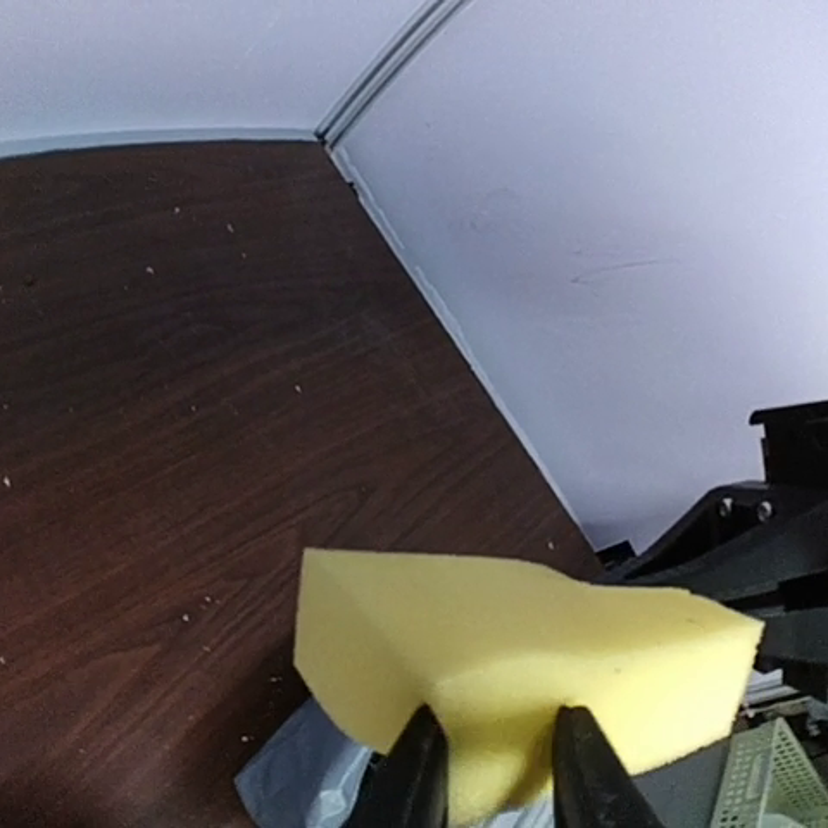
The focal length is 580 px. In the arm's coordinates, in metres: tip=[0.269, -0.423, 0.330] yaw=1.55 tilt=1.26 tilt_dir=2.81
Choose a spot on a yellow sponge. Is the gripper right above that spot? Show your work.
Yellow sponge: pixel (495, 642)
Going straight down, the gripper lands at: (504, 732)
Gap right in the picture ≈ -0.011 m
Gap up in the picture ≈ 0.013 m
Picture right, in the arm's axes = (cos(yaw), sin(yaw)) = (cos(1.55), sin(1.55)) = (0.021, 1.000)
Picture up, in the arm's axes = (-sin(yaw), cos(yaw)) = (-1.000, 0.021)
Move = gap right · picture right + gap up · picture up = -0.011 · (0.021, 1.000) + 0.013 · (-1.000, 0.021) = (-0.013, -0.011) m
Goal = tip + move = (0.269, -0.423) + (-0.013, -0.011) = (0.256, -0.434) m
Distance to move = √((-0.013)² + (-0.011)²) = 0.017 m
Lined up (within 0.02 m)? 0.017 < 0.02, so yes
